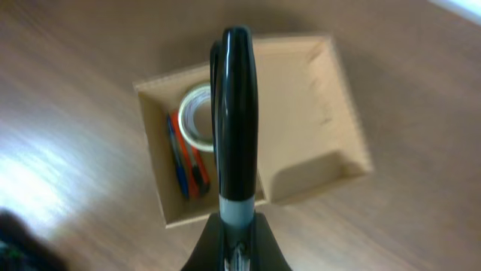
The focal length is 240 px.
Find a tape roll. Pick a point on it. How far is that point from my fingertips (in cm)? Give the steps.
Where the fingertips would meet: pixel (237, 224), depth ≈ 9.5 cm
Tape roll: pixel (196, 129), depth ≈ 39.9 cm
Ahead = object depth - fingertip depth = 39.9 - 9.5 = 30.4 cm
Right of the fingertips ≈ -6.8 cm
Down from the fingertips ≈ -4.4 cm
Total distance = √(ahead² + right² + down²) = √(30.4² + (-6.8)² + (-4.4)²) = 31.5 cm
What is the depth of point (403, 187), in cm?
39.4
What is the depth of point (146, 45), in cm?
46.1
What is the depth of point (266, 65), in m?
0.40
